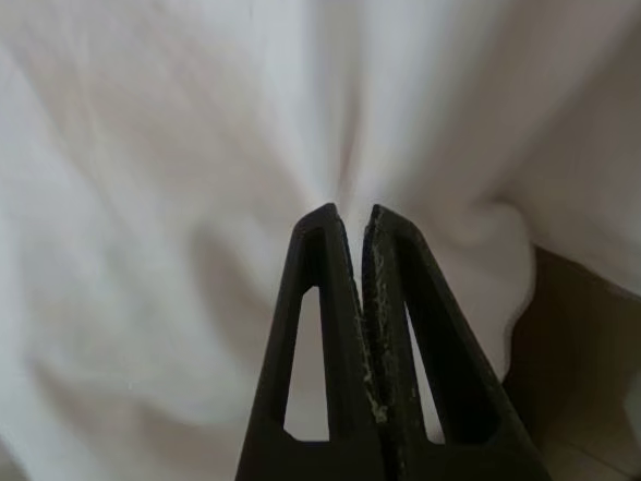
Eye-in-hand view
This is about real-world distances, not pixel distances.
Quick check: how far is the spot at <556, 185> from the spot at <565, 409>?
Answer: They're about 67.2 centimetres apart.
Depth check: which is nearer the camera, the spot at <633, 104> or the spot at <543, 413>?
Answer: Looks like the spot at <633, 104>.
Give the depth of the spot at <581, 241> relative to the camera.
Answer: Estimated at 20.7 centimetres.
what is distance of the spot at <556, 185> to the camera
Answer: Roughly 20.5 centimetres from the viewpoint.
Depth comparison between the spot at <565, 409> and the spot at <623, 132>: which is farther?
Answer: Probably the spot at <565, 409>.
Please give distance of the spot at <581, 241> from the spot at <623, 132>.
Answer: Around 3.4 centimetres, point to point.
